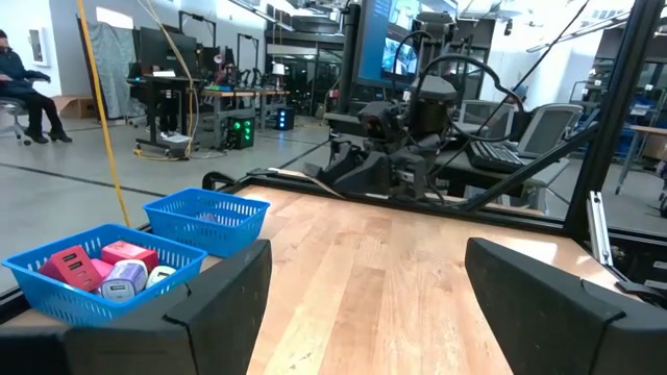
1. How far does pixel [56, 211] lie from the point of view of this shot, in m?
2.334 m
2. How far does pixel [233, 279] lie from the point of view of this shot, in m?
0.077 m
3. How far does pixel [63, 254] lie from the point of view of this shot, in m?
0.312 m
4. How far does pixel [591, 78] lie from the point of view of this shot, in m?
3.556 m
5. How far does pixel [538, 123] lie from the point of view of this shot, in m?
1.599 m
